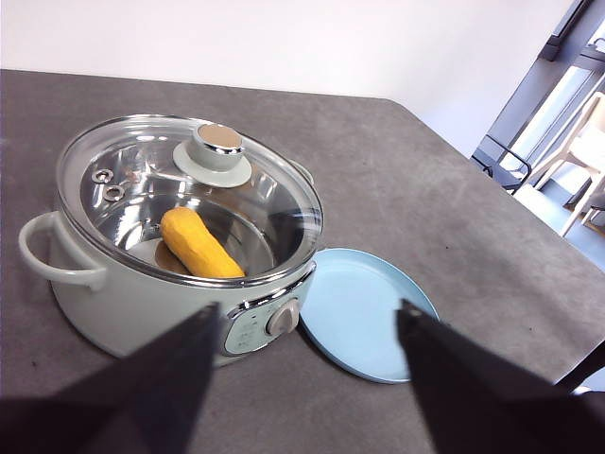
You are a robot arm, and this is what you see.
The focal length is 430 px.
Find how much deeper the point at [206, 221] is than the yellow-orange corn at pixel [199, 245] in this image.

7.7 cm

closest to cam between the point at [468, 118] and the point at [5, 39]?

the point at [5, 39]

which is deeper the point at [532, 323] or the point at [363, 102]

the point at [363, 102]

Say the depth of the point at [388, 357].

50.2 cm

